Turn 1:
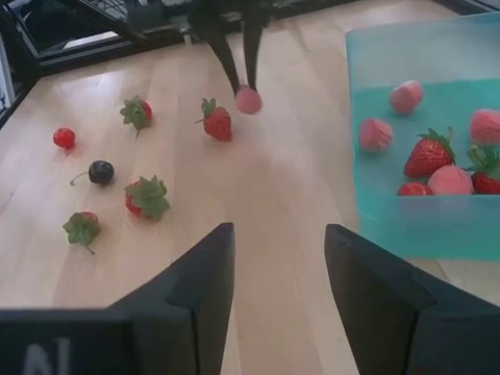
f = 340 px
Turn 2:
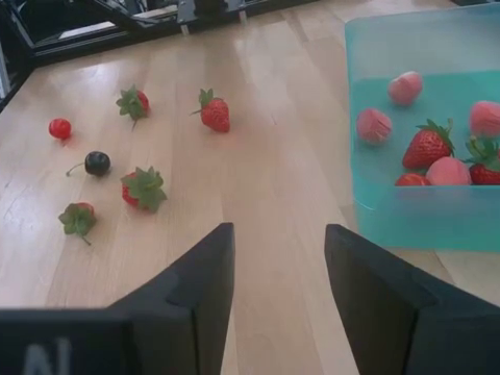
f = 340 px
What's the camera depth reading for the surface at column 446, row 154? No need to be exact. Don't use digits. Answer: twenty-seven centimetres
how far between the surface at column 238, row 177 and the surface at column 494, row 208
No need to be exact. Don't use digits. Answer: twenty centimetres
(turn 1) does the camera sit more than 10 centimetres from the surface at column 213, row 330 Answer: nope
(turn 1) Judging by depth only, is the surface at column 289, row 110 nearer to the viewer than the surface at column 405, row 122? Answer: nope
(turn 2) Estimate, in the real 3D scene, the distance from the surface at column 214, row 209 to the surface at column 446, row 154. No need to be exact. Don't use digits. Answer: nineteen centimetres
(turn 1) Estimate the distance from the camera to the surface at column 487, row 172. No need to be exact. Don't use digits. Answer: twenty-five centimetres
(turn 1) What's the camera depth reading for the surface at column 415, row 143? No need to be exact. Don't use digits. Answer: thirty-one centimetres
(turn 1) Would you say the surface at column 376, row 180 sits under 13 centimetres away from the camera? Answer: nope
